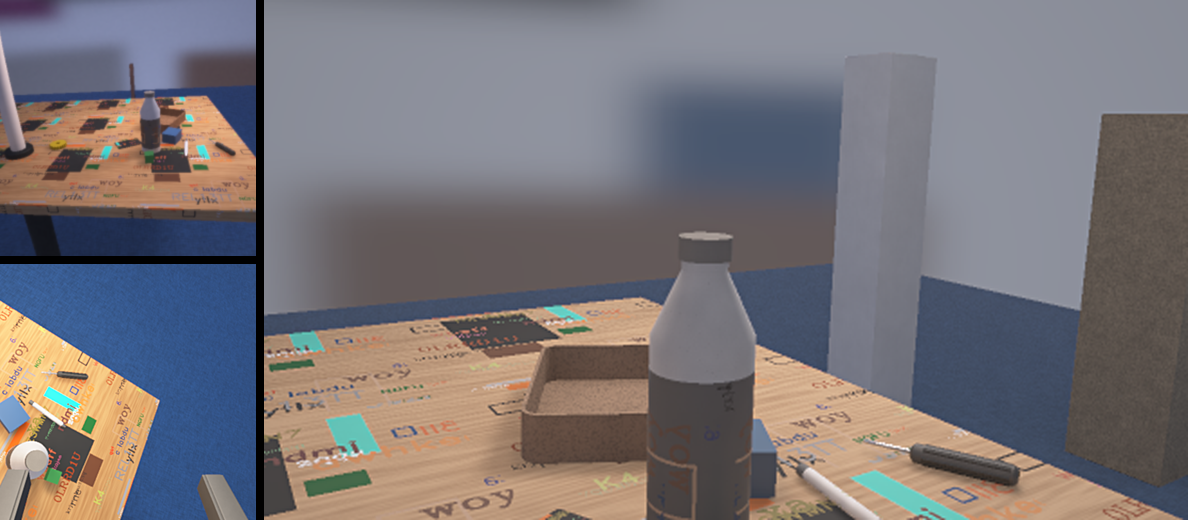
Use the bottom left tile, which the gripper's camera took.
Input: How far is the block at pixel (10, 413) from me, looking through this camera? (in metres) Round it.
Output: I'd estimate 0.49 metres.
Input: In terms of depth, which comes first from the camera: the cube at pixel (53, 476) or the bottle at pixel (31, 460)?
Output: The bottle is nearer.
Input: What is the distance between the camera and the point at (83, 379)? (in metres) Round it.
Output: I'd estimate 0.61 metres.
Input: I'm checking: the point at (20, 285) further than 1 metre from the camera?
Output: Yes.
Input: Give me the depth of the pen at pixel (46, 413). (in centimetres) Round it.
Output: That's 55 centimetres.
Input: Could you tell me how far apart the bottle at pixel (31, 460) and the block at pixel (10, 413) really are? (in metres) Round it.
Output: Straight line: 0.18 metres.
